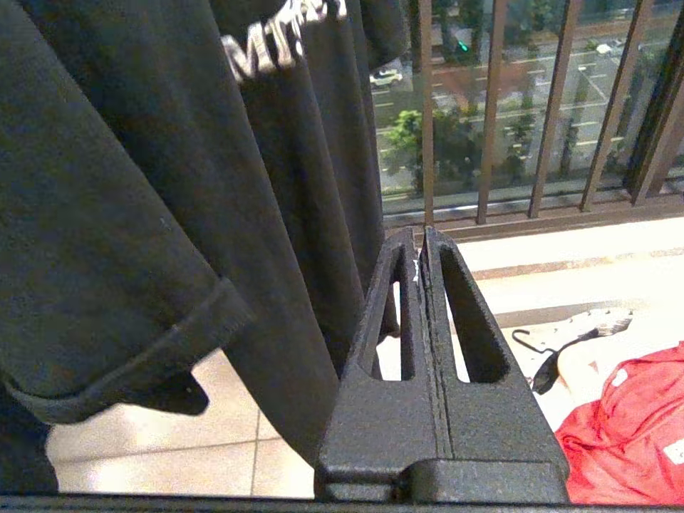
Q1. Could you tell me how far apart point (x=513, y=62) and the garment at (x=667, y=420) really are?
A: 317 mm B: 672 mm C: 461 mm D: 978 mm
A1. B

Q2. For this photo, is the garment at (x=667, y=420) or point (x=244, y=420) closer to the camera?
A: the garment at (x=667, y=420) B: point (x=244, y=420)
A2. A

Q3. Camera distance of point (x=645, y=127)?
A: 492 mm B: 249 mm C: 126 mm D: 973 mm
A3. D

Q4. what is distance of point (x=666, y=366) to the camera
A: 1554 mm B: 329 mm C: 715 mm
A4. C

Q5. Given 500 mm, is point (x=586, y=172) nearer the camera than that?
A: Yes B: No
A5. B

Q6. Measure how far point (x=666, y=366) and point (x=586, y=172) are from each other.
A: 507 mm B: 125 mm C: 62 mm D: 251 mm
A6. A

